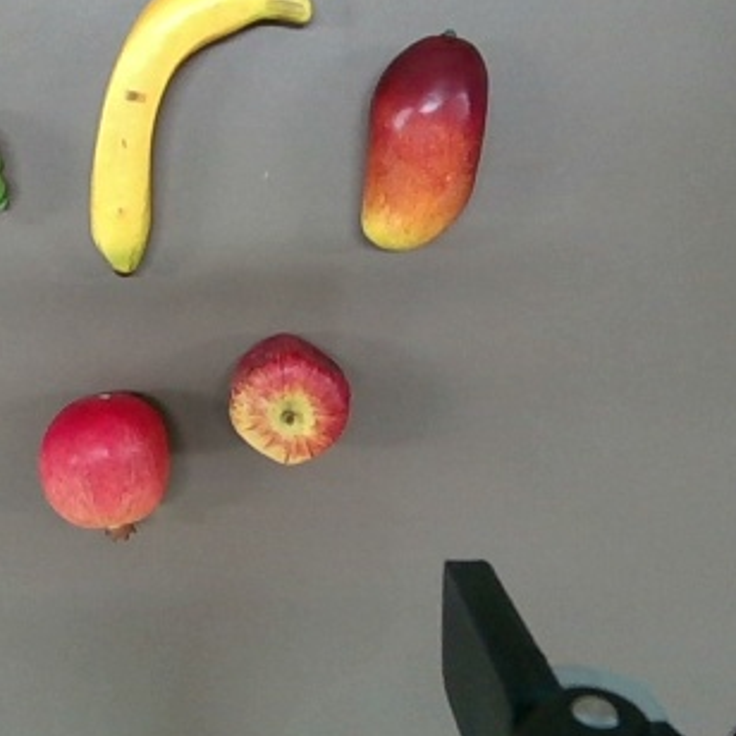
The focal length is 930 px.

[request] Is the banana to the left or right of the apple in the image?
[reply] left
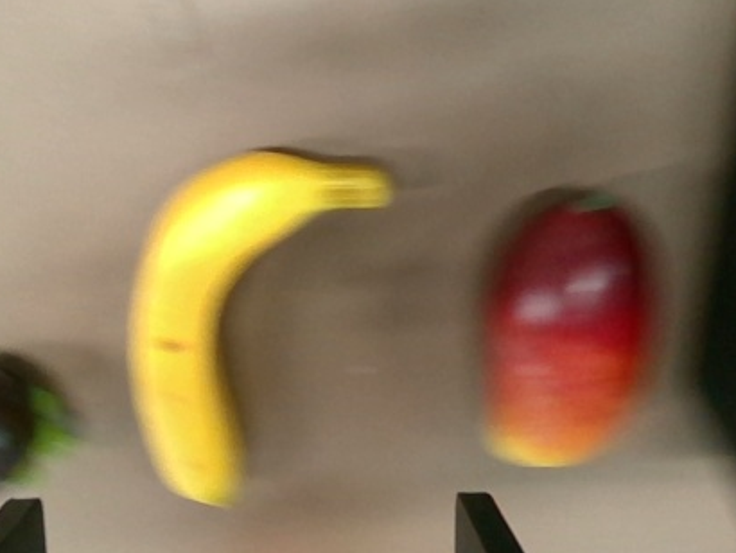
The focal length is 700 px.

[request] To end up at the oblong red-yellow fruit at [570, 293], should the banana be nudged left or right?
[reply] right
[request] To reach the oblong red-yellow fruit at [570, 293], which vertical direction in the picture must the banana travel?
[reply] down
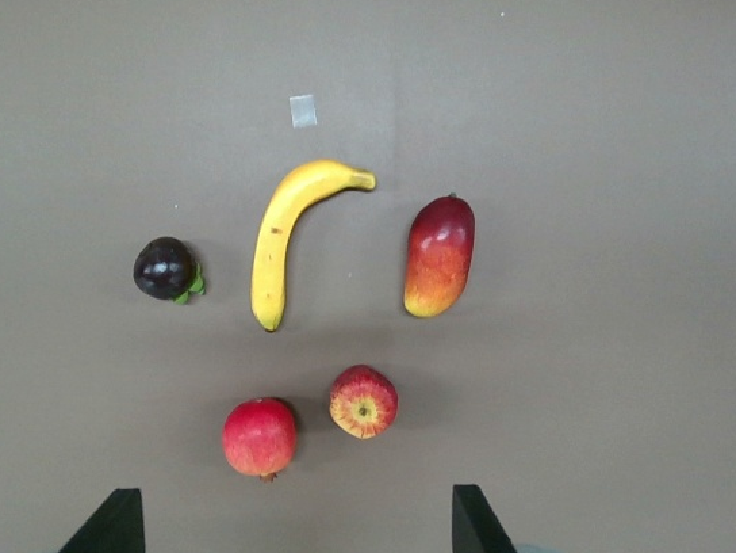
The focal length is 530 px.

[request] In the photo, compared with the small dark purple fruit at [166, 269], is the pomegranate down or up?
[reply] down
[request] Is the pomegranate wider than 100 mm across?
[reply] No.
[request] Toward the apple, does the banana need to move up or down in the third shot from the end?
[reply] down
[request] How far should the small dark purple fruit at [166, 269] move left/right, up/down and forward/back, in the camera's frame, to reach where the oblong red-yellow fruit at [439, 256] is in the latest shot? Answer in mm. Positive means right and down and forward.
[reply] 261, -11, -12
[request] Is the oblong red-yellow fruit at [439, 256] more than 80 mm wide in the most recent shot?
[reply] No.
